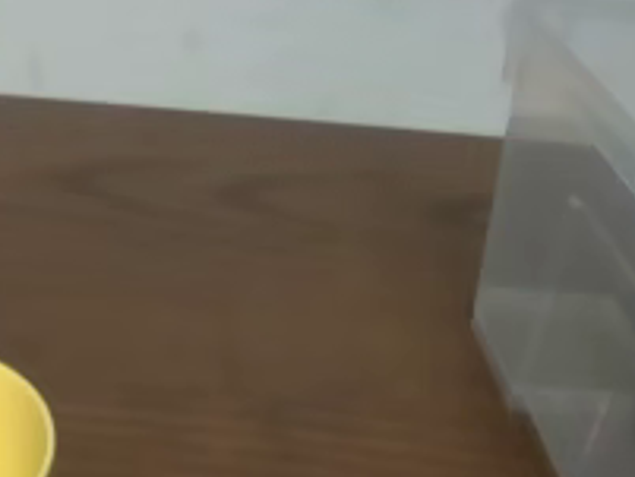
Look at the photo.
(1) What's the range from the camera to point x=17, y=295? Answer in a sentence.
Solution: Relative to the camera, point x=17, y=295 sits at a depth of 16.8 inches.
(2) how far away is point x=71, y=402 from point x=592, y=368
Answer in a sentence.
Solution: Point x=592, y=368 and point x=71, y=402 sit about 7.3 inches from each other.
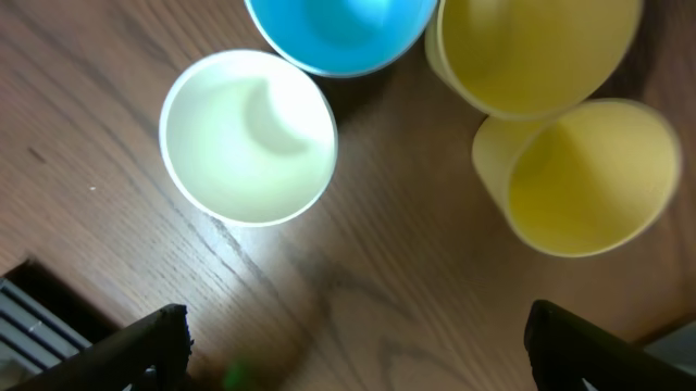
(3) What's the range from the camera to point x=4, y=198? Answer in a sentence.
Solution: Relative to the camera, point x=4, y=198 sits at a depth of 10.0 inches.
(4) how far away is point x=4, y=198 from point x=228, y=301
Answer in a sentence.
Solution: Point x=228, y=301 and point x=4, y=198 sit about 6.9 inches from each other.
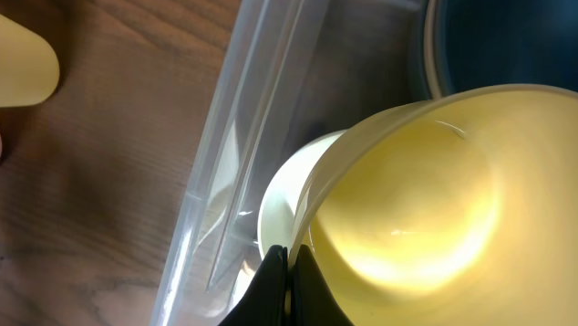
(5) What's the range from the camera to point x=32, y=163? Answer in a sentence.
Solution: Relative to the camera, point x=32, y=163 sits at a depth of 9.4 inches.
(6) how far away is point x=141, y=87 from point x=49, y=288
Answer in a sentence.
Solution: Point x=49, y=288 and point x=141, y=87 sit about 7.5 inches from each other.
